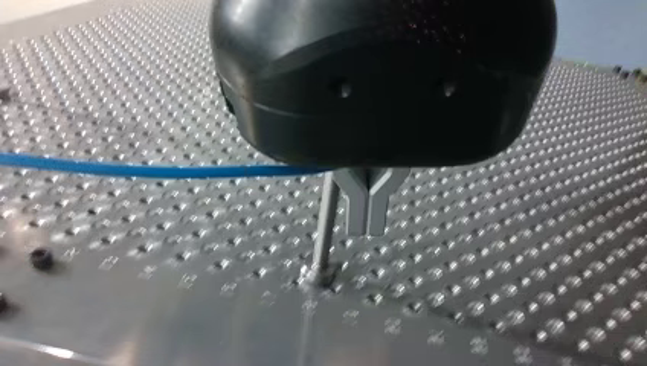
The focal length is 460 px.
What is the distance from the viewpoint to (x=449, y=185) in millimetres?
344

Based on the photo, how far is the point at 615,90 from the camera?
0.637 meters

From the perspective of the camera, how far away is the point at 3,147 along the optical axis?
30.3 cm

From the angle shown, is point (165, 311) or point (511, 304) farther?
point (511, 304)

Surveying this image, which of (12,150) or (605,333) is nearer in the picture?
(605,333)

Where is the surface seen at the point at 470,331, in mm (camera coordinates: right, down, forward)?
(68, 65, 220)

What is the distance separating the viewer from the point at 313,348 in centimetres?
20.0

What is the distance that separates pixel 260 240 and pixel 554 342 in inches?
6.18

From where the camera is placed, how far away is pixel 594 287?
0.863ft

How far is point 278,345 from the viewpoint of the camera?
19.9cm

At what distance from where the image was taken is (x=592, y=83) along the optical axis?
0.655 m

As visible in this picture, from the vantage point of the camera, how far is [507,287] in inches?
10.00

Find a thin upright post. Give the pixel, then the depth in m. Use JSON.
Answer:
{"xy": [327, 221], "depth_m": 0.223}

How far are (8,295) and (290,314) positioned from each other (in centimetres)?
12.3

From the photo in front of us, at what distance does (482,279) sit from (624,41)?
2.272 ft

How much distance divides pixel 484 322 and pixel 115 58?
0.430 metres

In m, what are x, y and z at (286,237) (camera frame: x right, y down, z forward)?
(-0.024, 0.025, 0.264)

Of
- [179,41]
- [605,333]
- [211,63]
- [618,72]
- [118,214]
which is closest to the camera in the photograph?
[605,333]
